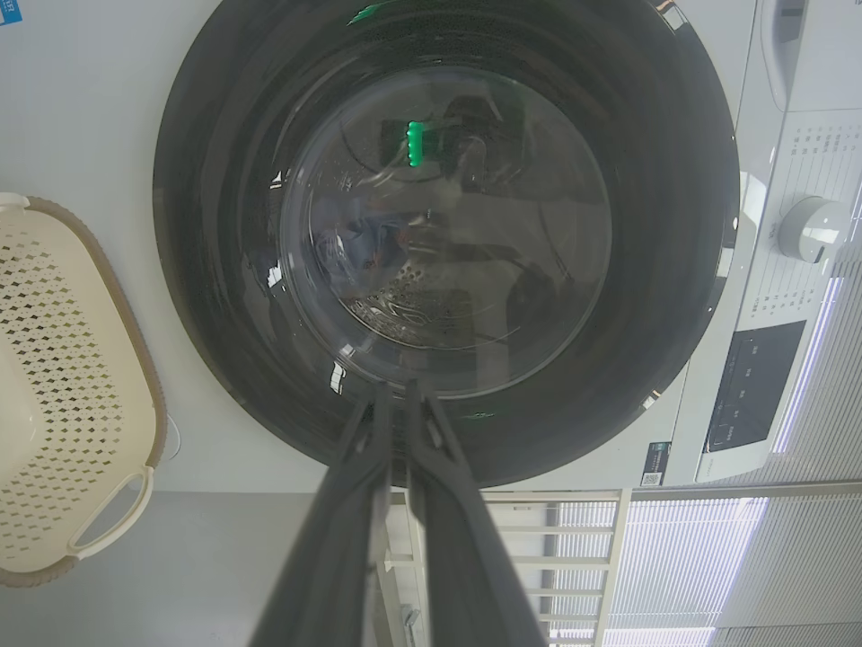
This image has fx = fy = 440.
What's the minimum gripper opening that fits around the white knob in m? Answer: 0.054 m.
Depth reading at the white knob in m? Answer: 0.406 m.
